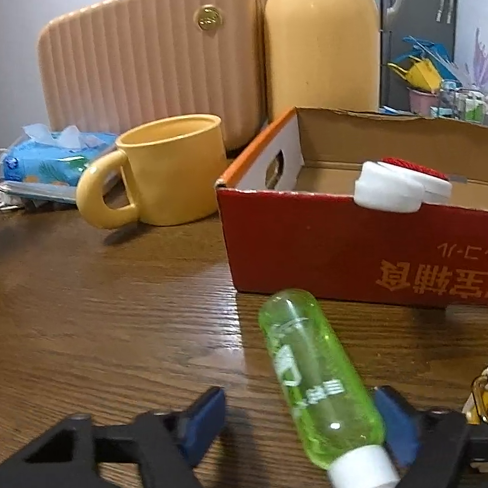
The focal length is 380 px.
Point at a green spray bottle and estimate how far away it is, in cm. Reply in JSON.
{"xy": [340, 426], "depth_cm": 12.2}
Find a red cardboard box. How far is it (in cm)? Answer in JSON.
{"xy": [295, 229], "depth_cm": 19.4}
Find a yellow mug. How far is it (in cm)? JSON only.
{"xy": [171, 162], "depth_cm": 27.1}
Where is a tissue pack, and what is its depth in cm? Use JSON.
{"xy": [30, 160], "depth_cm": 31.5}
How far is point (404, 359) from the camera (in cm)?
18.9
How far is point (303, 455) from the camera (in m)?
0.150
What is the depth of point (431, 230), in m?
0.179
